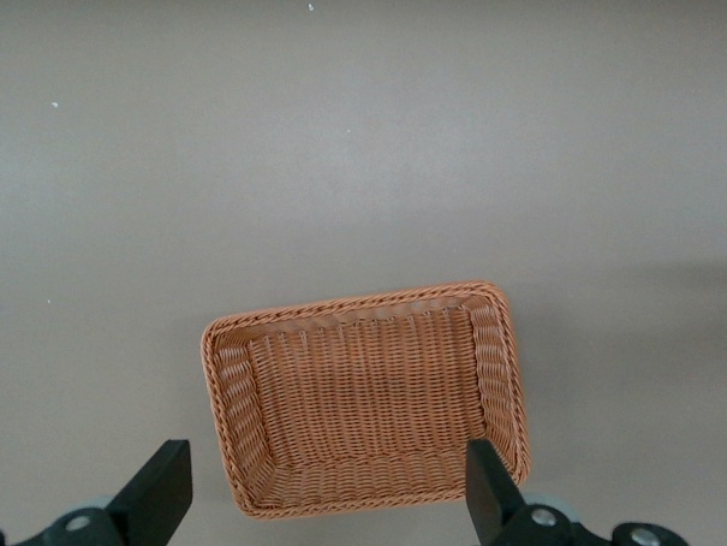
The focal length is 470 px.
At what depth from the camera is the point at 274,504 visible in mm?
535

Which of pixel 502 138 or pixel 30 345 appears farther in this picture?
pixel 30 345

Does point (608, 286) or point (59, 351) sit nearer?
point (608, 286)

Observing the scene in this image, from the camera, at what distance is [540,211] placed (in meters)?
0.54

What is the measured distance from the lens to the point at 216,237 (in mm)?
566

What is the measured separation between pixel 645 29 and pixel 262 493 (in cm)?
68.5

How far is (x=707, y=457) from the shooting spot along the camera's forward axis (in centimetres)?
56.2

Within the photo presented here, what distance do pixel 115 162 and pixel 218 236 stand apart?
15.4cm

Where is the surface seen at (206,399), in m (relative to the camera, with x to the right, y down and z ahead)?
(-0.200, 0.161, 0.588)

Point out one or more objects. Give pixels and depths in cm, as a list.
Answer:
- brown basket (218,411): 52.2 cm

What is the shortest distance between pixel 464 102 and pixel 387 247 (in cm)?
18.8

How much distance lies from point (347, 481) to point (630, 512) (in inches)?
13.92

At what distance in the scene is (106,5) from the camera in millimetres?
543

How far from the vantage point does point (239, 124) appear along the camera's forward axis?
55.0 centimetres

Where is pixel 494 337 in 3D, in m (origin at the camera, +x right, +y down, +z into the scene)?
(0.145, 0.071, 0.518)

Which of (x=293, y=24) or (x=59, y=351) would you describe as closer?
(x=293, y=24)

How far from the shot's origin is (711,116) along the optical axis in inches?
20.55

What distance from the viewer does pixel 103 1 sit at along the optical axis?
54.3cm
